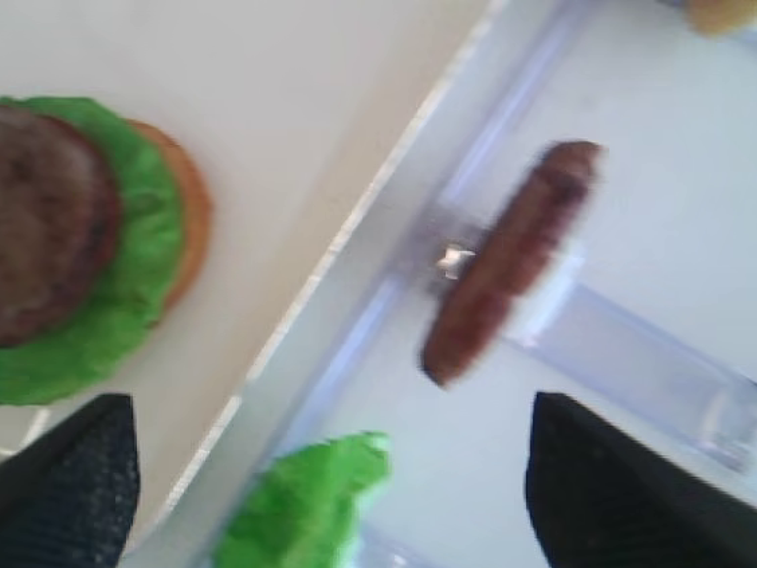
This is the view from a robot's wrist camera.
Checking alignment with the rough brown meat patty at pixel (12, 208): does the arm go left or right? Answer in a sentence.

In the photo, the rough brown meat patty at pixel (12, 208) is found to the left of the gripper.

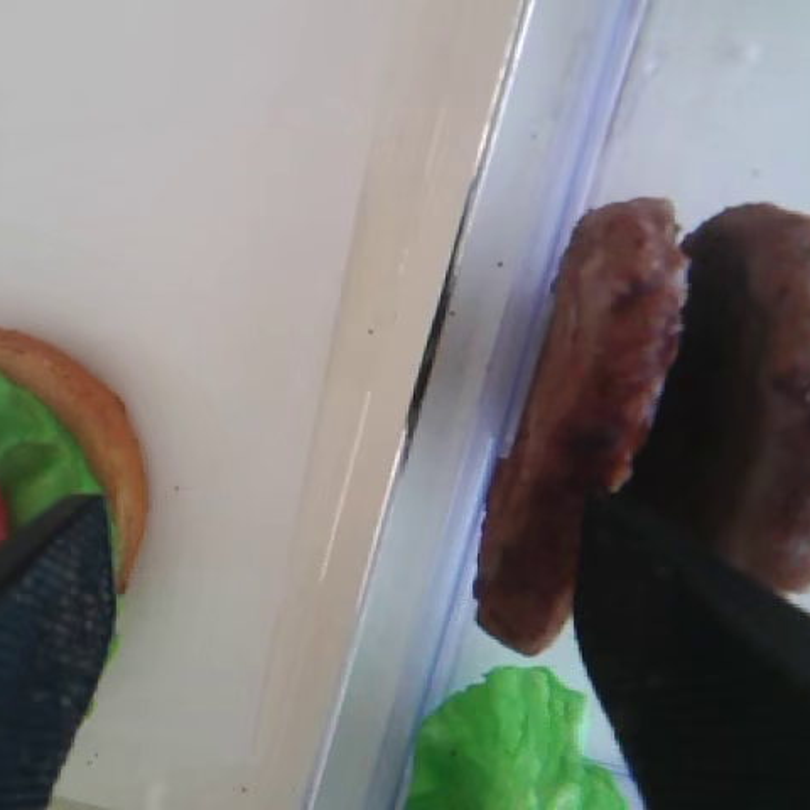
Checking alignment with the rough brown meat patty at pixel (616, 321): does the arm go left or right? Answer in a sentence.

In the photo, the rough brown meat patty at pixel (616, 321) is found to the right of the gripper.

